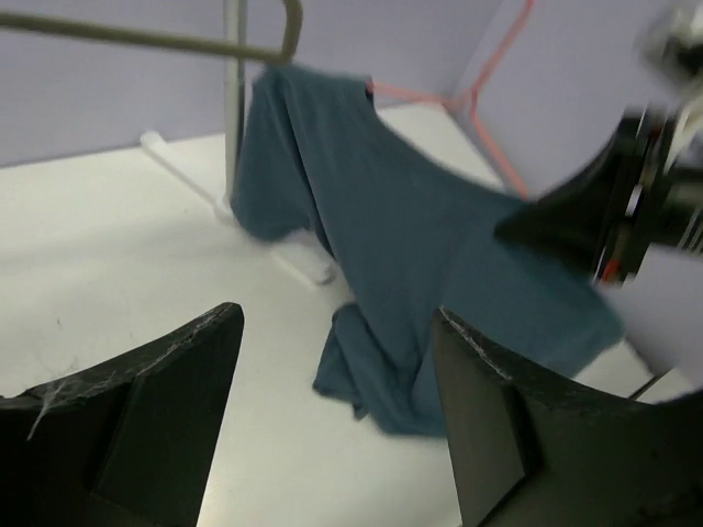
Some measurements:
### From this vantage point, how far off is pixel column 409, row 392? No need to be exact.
55 cm

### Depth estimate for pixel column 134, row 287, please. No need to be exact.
57 cm

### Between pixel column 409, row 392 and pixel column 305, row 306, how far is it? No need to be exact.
19 cm

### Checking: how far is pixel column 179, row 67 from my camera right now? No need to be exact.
62 cm

